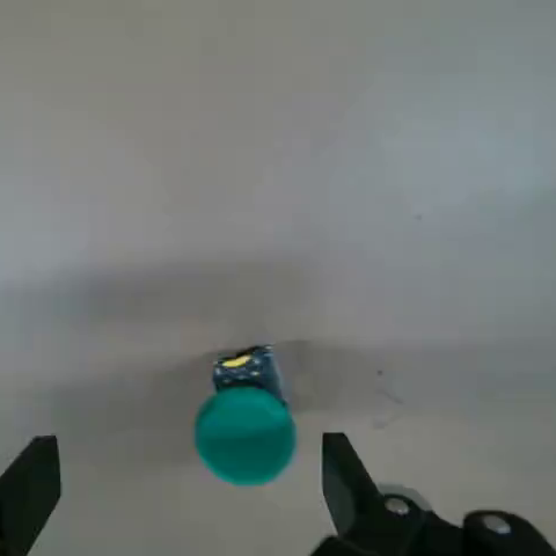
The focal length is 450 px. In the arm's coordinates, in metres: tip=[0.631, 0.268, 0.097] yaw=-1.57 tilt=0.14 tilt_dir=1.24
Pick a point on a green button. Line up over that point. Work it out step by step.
Green button: pixel (244, 428)
Going straight down, the gripper lands at: (203, 418)
Gap right in the image ≈ 0.016 m
Gap up in the image ≈ -0.003 m
Image right, in the arm's axes = (cos(yaw), sin(yaw)) = (cos(-1.57), sin(-1.57)) = (0.001, -1.000)
Image up, in the arm's axes = (-sin(yaw), cos(yaw)) = (1.000, 0.001)
Move = gap right × image right + gap up × image up = 0.016 × (0.001, -1.000) + (-0.003) × (1.000, 0.001) = (-0.003, -0.016) m
Goal = tip + move = (0.631, 0.268) + (-0.003, -0.016) = (0.628, 0.252) m
Distance to move = √((-0.003)² + (-0.016)²) = 0.016 m
Lined up before the move (within 0.02 m)? 0.016 < 0.02, so yes
